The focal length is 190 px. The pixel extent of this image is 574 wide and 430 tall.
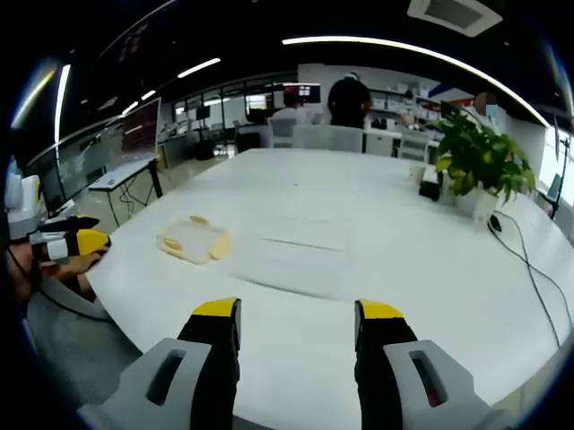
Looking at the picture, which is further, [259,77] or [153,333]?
[259,77]

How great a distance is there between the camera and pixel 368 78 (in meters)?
3.918

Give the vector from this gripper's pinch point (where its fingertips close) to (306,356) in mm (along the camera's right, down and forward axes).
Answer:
(1, 106, 51)

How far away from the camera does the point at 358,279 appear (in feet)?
0.913

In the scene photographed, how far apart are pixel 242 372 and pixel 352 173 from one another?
0.711 m

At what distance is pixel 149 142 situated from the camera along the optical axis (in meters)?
0.545

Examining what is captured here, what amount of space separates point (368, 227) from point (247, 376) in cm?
36.1

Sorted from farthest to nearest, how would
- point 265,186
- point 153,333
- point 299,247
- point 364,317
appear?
point 265,186
point 299,247
point 153,333
point 364,317

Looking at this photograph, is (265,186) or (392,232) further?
(265,186)

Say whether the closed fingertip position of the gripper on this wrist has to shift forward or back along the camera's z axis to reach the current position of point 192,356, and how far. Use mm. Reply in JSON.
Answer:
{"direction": "back", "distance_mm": 80}

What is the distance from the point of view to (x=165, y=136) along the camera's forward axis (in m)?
4.203

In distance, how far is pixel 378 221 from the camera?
16.27 inches

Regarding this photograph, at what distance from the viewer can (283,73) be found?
428.7 centimetres

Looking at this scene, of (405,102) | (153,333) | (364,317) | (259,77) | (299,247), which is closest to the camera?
(364,317)

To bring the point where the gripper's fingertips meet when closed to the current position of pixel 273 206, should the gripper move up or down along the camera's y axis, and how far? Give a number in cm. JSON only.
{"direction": "up", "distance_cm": 8.4}

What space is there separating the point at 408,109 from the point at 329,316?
542.1 centimetres

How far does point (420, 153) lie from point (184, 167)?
496.6 cm

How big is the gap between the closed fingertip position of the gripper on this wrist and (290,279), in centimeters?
16.3

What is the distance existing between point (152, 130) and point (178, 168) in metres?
4.247

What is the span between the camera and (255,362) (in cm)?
17.0

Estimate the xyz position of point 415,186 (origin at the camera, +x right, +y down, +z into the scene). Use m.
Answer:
(0.451, -0.116, 0.606)

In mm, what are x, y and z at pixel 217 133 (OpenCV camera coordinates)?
(-2232, -2424, 4727)

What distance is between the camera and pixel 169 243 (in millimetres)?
320

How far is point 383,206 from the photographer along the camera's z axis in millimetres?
474

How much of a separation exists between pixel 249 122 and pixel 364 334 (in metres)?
5.606

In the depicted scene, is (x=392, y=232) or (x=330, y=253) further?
(x=392, y=232)

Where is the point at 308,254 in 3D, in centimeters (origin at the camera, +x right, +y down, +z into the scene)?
(2.4, 6.6, 33.2)
